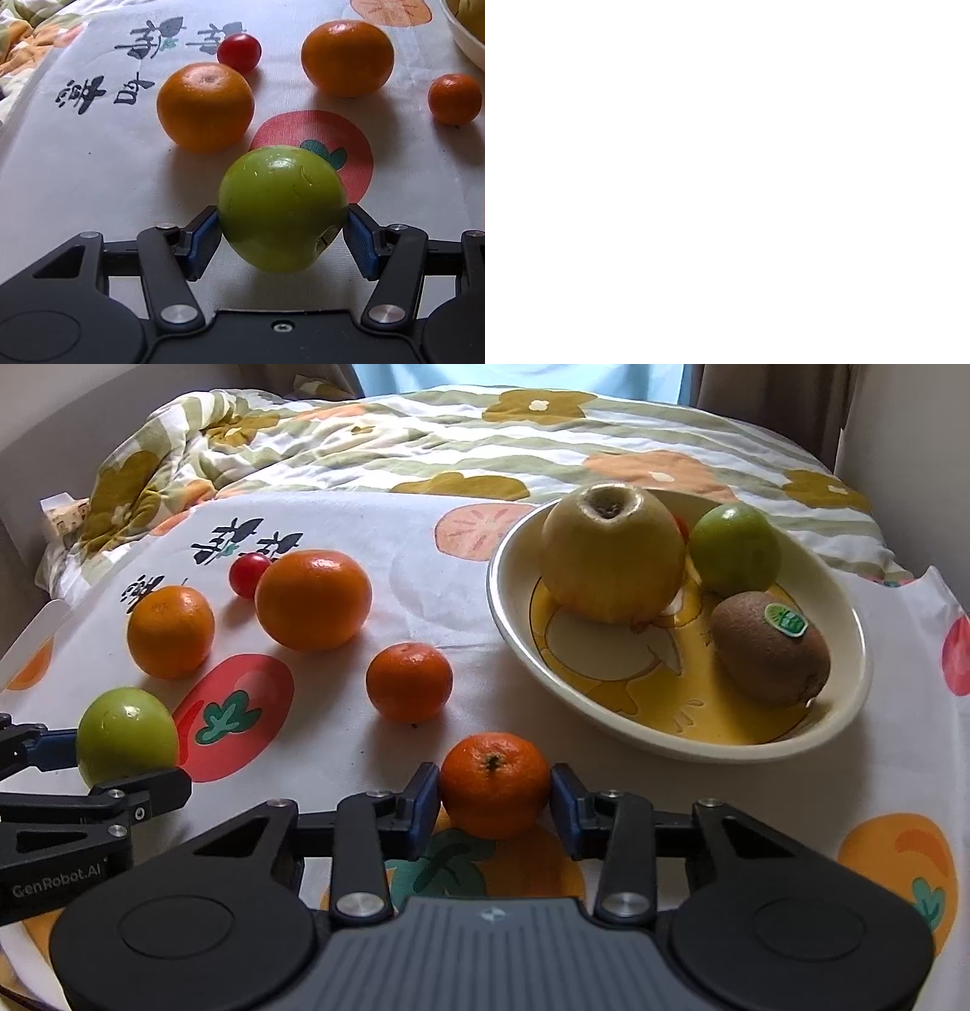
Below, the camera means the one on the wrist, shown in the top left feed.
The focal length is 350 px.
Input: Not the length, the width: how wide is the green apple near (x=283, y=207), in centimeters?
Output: 4.8 cm.
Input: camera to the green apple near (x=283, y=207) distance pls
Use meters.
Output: 0.118 m.
